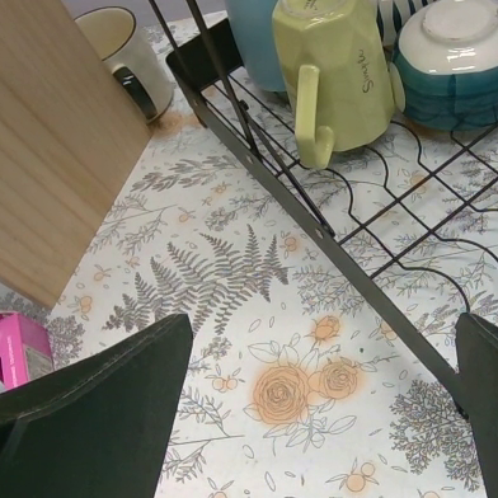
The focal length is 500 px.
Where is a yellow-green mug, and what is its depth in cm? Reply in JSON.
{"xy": [323, 20], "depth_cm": 32.5}
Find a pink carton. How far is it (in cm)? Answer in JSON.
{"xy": [15, 348], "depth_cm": 36.3}
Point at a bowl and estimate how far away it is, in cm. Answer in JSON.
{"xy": [461, 66], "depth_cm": 35.9}
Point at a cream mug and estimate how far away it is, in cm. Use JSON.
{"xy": [109, 28], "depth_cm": 46.6}
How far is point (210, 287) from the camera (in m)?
0.40
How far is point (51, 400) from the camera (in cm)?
8.1
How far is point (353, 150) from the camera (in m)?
0.44
